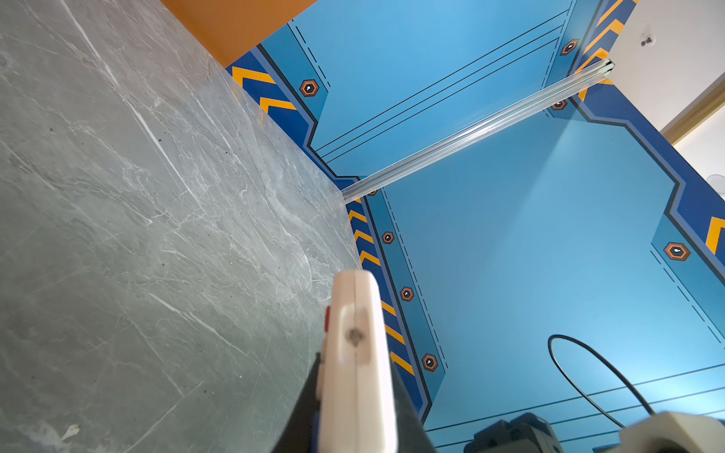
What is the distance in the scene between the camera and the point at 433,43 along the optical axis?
0.601 meters

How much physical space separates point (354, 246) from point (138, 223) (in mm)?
665

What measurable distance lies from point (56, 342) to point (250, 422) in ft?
0.600

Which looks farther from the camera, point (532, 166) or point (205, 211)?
point (532, 166)

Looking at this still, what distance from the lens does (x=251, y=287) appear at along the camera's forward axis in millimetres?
341

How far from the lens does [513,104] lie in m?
0.853

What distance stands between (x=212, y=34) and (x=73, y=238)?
43.2 cm

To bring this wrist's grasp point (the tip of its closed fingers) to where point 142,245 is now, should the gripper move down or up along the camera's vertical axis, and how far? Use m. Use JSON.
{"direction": "up", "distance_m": 0.030}

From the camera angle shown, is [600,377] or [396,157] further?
[396,157]

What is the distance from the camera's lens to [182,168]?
30.7 centimetres

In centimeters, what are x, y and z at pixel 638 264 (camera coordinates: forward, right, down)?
(64.7, 72.8, 10.2)

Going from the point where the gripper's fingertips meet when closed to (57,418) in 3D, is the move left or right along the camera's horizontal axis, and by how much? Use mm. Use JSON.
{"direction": "left", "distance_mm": 176}

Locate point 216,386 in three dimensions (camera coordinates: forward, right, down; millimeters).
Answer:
(248, -133, 150)

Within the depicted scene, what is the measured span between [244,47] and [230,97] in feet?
0.340

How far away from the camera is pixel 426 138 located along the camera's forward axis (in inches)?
34.85

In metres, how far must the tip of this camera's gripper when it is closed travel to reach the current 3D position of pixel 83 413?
0.195

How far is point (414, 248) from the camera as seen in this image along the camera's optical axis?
2.911 feet

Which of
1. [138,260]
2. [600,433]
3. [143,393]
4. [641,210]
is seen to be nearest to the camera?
[143,393]

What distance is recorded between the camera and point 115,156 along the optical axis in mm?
239

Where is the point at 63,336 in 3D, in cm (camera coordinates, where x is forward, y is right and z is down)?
(16.6, -18.9, 7.0)

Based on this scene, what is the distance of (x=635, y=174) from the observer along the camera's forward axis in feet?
2.306

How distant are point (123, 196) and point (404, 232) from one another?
2.602 ft

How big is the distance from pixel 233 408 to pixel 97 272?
17.0 centimetres

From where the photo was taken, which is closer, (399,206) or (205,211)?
(205,211)

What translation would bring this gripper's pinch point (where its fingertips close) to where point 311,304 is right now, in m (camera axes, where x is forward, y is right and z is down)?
(0.372, -0.075, 0.090)

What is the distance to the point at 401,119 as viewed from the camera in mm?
781

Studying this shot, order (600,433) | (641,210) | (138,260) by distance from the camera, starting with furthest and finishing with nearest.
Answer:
1. (641,210)
2. (600,433)
3. (138,260)
